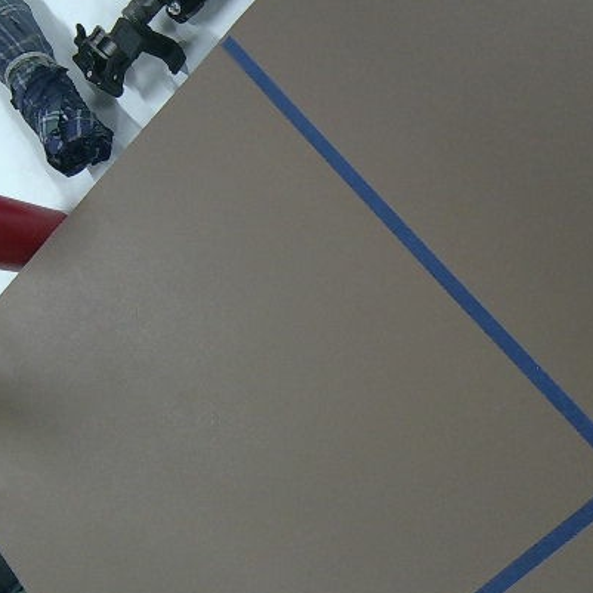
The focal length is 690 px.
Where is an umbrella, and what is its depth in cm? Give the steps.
Position in the image: (76, 138)
Opposite edges: (5, 84), (52, 52)
Span in the image = sqrt((52 - 5)**2 + (84 - 52)**2) = 57 px
Real span ~ 5.1 cm
Distance from the camera = focal length * real span / span in the image = 690 * 5.1 / 57 = 61.7 cm
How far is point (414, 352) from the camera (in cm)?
43.9
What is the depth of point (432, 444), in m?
0.433
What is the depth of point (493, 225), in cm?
42.7
